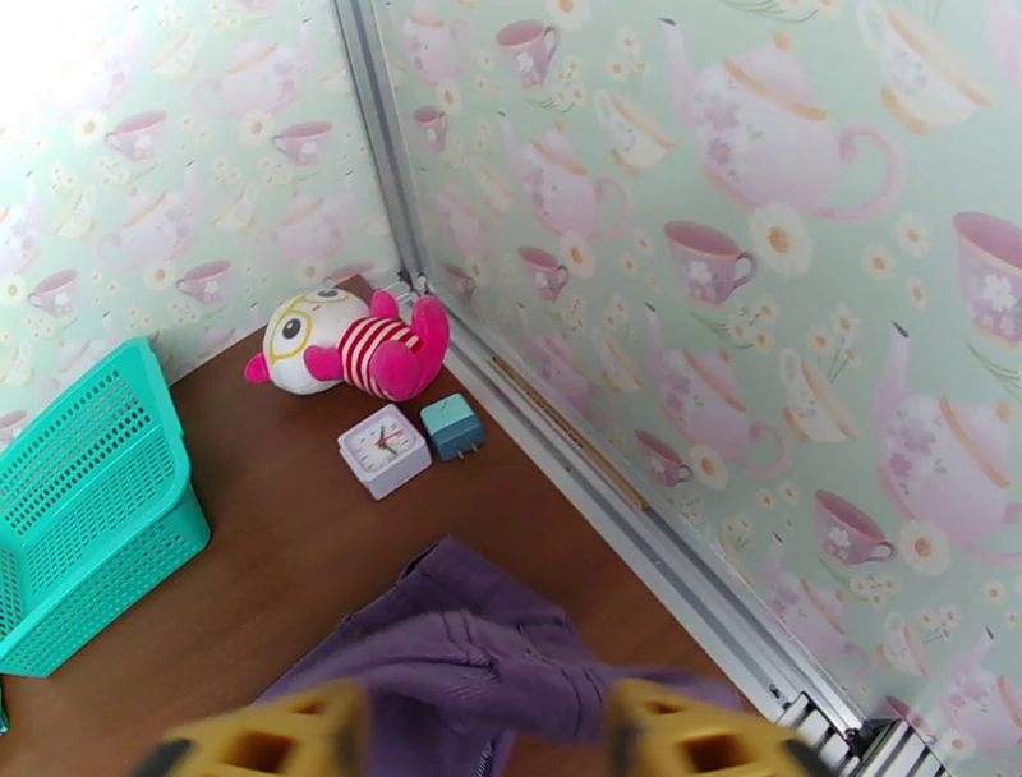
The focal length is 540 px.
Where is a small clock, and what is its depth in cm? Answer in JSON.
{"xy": [385, 449], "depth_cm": 44.1}
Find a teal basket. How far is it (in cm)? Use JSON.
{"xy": [101, 514], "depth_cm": 45.1}
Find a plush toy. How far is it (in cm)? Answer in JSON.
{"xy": [325, 338], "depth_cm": 46.3}
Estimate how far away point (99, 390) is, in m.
0.457
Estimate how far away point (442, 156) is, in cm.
47.6
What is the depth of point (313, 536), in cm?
42.6
